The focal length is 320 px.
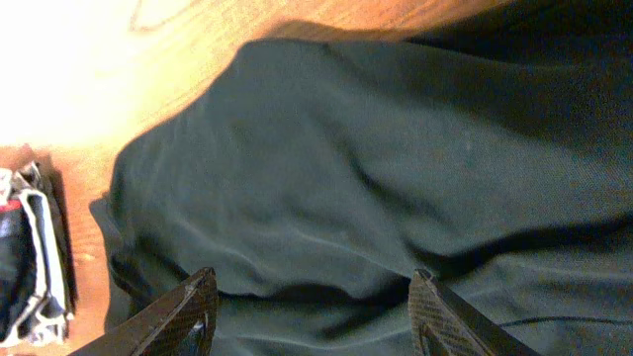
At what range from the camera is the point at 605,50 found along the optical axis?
0.150 m

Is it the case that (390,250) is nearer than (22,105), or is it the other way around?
(390,250)

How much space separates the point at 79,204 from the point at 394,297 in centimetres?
48.0

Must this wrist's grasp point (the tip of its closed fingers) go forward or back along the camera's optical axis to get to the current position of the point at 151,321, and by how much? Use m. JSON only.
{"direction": "back", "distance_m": 0.032}

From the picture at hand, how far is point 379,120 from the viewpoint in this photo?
0.192 m

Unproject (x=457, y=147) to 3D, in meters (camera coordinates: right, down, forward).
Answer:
(0.079, -0.016, 0.176)

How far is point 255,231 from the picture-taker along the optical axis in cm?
26.1

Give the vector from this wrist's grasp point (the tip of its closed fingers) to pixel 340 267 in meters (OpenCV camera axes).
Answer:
(0.019, 0.029, 0.130)

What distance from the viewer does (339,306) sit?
22.8 cm

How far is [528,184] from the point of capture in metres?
0.164

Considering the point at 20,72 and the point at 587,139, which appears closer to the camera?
the point at 587,139

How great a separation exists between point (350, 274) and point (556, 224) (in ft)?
0.400

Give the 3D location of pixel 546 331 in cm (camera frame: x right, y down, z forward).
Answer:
(12.2, 8.1, 16.6)

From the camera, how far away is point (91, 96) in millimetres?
433

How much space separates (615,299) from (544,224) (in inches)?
1.73

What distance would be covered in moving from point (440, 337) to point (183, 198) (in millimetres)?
288

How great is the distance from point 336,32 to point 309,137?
79mm

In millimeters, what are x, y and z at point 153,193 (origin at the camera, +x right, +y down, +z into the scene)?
(-173, 18, 346)

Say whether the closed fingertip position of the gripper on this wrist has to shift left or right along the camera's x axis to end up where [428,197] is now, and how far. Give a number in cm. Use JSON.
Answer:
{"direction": "right", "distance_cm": 6.7}

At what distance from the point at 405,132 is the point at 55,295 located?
1.863 ft

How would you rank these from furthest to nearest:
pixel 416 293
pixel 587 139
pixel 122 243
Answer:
pixel 122 243 → pixel 587 139 → pixel 416 293

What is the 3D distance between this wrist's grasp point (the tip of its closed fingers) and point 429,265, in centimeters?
11.7

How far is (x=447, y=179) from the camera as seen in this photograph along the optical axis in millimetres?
180

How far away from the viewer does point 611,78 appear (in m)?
0.147

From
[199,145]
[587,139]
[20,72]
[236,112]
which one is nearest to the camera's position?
[587,139]

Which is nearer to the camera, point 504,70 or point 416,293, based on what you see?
point 416,293

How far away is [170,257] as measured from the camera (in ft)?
1.116
